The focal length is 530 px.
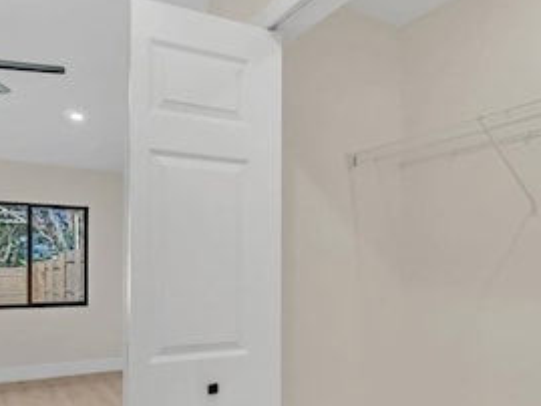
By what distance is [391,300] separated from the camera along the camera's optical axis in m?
2.54

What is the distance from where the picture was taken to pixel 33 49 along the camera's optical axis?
3574 millimetres

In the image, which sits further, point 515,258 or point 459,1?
point 459,1

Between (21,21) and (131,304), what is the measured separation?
2.13m

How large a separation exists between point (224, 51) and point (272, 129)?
0.29 metres

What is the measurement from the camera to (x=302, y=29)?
75.7 inches

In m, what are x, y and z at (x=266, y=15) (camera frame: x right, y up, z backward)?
(0.01, 0.62, -1.91)

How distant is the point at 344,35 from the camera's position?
8.57 ft

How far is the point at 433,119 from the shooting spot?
8.22ft

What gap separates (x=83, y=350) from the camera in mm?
6779

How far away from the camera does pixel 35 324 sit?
6598mm

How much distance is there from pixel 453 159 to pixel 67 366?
579cm

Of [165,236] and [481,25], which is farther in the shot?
[481,25]

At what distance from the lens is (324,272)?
7.86 ft

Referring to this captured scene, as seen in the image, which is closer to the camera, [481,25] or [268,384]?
[268,384]

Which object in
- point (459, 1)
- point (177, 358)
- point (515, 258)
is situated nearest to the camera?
point (177, 358)

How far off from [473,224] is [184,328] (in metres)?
1.30

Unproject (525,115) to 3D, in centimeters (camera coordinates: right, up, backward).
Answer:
(102, 35, -202)

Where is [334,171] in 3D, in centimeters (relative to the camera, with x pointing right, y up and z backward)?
(32, 13, -248)

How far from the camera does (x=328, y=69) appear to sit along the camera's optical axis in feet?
8.33

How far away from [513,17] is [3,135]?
16.2 ft

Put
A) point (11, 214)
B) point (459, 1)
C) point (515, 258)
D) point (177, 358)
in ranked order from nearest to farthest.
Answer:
1. point (177, 358)
2. point (515, 258)
3. point (459, 1)
4. point (11, 214)

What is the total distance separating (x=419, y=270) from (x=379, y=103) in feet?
2.80
